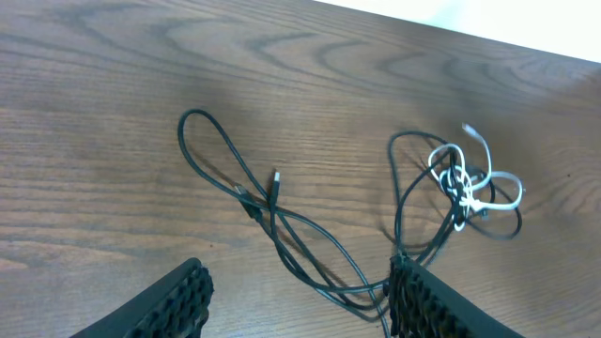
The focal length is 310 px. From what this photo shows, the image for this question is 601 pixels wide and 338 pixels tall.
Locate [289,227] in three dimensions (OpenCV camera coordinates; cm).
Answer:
(-1.4, 6.3, 33.1)

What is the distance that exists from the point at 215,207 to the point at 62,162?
142 millimetres

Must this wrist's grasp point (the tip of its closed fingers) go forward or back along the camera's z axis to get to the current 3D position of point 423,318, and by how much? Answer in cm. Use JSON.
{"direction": "back", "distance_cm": 1.8}

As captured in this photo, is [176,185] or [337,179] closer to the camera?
[176,185]

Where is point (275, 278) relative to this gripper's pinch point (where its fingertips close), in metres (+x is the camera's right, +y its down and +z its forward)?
(-0.027, 0.077, 0.214)

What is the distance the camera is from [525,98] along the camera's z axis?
57.7 centimetres

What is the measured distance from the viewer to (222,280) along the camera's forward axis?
0.955 ft

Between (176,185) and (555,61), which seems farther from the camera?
(555,61)

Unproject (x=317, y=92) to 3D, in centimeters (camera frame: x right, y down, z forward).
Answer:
(2.0, -10.2, 40.4)

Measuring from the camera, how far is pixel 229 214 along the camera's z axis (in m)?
0.313

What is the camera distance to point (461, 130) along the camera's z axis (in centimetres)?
48.2

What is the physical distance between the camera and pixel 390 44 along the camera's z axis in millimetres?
487

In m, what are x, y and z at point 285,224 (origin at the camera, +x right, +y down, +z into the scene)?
(-0.018, 0.060, 0.331)

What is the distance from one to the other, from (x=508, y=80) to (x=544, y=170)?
0.595 ft

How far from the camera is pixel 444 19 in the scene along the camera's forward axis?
0.535 meters

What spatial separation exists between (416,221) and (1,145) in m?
0.439

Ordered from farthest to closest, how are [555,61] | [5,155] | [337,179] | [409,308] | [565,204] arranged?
[555,61]
[565,204]
[337,179]
[5,155]
[409,308]

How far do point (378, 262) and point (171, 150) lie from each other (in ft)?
0.858

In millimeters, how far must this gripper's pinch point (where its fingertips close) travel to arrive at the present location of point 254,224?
231

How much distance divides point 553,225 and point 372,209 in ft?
1.114

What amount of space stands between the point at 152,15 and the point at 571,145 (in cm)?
74.0

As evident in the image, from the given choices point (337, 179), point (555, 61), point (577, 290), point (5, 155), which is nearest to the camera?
point (5, 155)

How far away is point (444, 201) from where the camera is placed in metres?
0.421

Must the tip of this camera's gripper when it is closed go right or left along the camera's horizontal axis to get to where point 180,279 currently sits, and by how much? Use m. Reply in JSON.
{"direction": "left", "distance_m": 0.031}

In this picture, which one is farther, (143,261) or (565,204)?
(565,204)

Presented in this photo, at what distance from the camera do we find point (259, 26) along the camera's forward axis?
15.94 inches

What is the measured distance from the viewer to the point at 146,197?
0.954 feet
